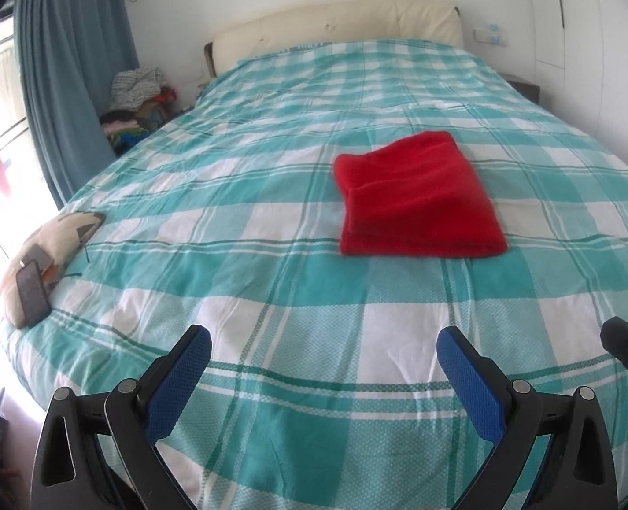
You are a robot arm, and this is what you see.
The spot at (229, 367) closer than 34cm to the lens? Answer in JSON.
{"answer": true}
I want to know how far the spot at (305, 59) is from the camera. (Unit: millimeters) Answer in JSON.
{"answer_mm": 1197}
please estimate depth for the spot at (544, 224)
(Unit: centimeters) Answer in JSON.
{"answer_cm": 25.2}
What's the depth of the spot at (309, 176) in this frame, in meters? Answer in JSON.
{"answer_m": 0.415}
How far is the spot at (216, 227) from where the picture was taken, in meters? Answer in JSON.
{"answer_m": 0.379}
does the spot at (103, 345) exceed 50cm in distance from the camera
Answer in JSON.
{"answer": false}
